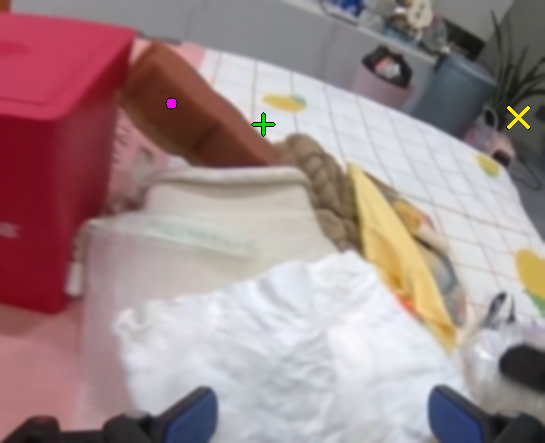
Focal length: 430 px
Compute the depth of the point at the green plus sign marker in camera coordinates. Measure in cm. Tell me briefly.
Estimated at 42.4 centimetres.
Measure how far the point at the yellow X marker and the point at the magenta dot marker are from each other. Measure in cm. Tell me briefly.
Best guess: 237.1 centimetres.
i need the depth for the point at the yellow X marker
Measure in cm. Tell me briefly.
Estimated at 206.0 centimetres.
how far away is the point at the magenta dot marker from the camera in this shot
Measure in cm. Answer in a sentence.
The depth is 20.4 centimetres.
